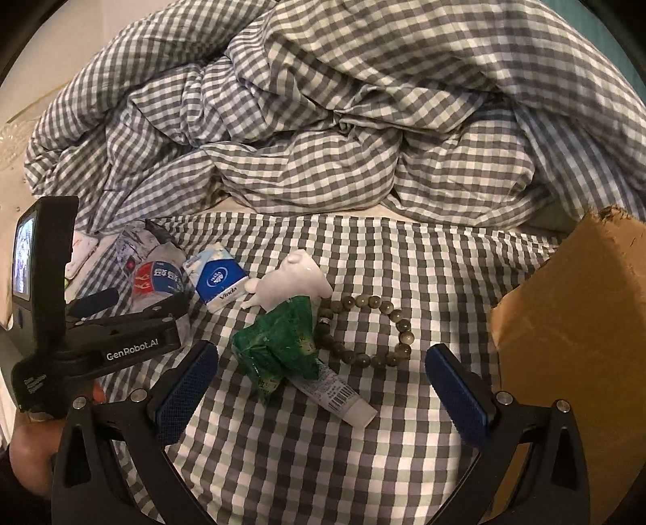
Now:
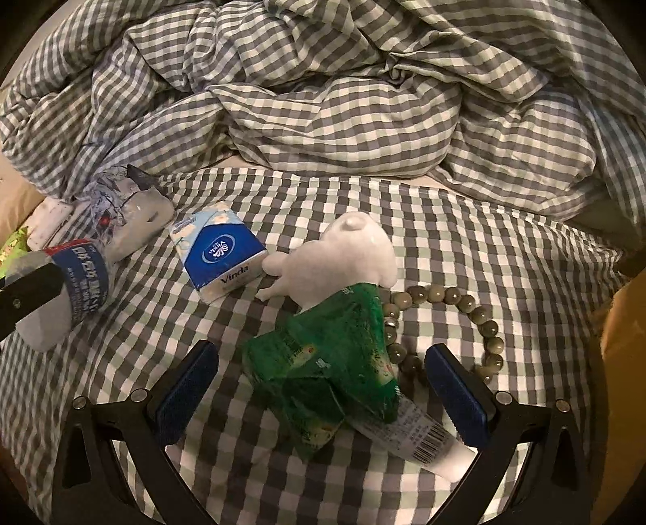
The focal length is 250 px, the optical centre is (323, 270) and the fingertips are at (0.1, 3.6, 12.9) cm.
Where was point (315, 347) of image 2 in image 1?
[266, 332]
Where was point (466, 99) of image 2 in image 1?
[405, 135]
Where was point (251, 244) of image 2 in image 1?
[238, 273]
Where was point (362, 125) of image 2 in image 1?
[318, 174]
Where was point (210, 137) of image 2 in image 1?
[208, 187]
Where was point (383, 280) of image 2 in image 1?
[320, 293]
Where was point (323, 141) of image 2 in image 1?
[289, 190]
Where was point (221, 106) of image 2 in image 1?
[213, 164]
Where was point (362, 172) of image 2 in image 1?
[321, 210]
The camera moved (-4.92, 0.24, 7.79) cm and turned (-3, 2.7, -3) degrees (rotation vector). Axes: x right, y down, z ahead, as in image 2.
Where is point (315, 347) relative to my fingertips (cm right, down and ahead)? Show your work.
Same point in image 1: (266, 332)
Lens distortion: small
Corrected for the turn = (266, 332) rotated by (3, -2.7, 3) degrees = (251, 316)
Disparity in x = 251 - 315 = -64 px
Pixels from centre = 251 - 323 = -72 px
Depth = (focal length × move right - pixels from centre × move ahead) / disparity = (250 × (-4.92) - (-72) × 7.79) / (-64) = (-1230 - (-560.88)) / (-64) = -669.12 / (-64) = 10.5 cm
Right of the camera = (x - centre x) × depth / focal length = (315 - 323) × 10.5 / 250 = -0.3 cm
Down from the camera = (y - centre y) × depth / focal length = (347 - 270) × 10.5 / 250 = 3.2 cm
From the fingertips = (right, down, depth) - fingertips = (-0.3, 3.2, 10.5) - (0.1, 3.6, 12.9) = (-0.4, -0.4, -2.4) cm
Between the fingers? yes
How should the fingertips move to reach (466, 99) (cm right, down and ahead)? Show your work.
Same point in image 1: (405, 135)
Lens distortion: too large to triangulate
Estimated depth ≈ 17.4 cm
Right of the camera ≈ 14.3 cm
Down from the camera ≈ -17.2 cm
From the fingertips = (right, down, depth) - fingertips = (14.3, -17.2, 17.4) - (0.1, 3.6, 12.9) = (14.2, -20.8, 4.5) cm
Between the fingers? no
